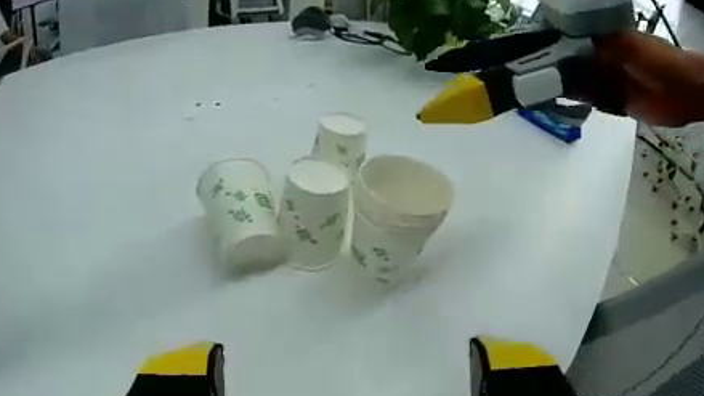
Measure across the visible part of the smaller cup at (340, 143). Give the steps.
Physical span ≈ 5.1 cm
Endpoints: (317, 138), (364, 149)
Span in pixels = √((364 - 317)² + (149 - 138)²) = 48 px
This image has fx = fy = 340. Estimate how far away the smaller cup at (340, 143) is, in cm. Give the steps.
Distance from the camera = focal length · physical span / span in pixels = 340 · 5.1 / 48 = 36.1 cm
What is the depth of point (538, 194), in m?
0.475
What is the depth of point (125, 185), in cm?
35.0
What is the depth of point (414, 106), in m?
0.659
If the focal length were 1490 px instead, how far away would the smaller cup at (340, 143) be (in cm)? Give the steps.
Distance from the camera = focal length · physical span / span in pixels = 1490 · 5.1 / 48 = 158.3 cm
